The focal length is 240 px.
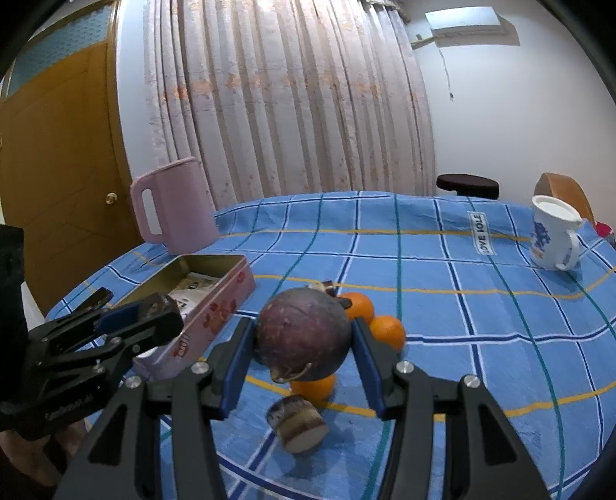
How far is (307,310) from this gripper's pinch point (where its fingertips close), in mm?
32

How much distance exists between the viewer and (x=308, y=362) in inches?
3.73

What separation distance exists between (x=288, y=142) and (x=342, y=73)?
0.68 meters

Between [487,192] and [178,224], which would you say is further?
[487,192]

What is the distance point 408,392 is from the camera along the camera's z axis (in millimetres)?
63

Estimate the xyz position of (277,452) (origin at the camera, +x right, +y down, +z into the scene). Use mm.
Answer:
(-16, 131, 124)

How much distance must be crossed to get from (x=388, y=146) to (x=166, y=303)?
2033mm

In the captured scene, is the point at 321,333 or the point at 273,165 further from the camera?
the point at 273,165

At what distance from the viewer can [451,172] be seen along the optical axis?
2.01 metres

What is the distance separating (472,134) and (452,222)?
2.30m

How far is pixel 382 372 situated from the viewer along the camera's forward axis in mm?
74

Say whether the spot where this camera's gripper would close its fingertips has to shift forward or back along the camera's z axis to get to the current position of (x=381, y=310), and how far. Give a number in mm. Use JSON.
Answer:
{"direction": "forward", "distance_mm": 112}

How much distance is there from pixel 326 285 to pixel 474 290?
0.598 ft

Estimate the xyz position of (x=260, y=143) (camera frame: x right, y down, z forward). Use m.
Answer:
(-0.220, -0.657, 1.159)

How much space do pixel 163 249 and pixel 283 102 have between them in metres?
1.09

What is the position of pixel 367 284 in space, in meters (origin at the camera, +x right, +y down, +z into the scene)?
(0.084, 0.026, 0.287)

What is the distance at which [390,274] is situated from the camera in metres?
0.30

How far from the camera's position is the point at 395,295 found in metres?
0.26

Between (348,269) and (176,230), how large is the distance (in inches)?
15.48

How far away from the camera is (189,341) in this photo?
0.21 metres

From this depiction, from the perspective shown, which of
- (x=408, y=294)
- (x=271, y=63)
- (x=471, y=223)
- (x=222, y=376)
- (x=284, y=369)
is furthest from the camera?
(x=271, y=63)

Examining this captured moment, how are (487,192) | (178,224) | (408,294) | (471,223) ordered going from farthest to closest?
(487,192)
(178,224)
(471,223)
(408,294)

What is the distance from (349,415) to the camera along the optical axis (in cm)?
14.3

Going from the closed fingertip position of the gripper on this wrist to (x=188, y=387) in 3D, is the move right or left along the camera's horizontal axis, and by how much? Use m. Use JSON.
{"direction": "left", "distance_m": 0.039}

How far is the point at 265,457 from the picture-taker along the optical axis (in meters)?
0.12

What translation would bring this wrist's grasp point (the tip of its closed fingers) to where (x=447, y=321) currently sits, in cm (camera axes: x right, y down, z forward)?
(14.7, 2.2, 7.0)

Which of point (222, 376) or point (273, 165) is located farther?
point (273, 165)
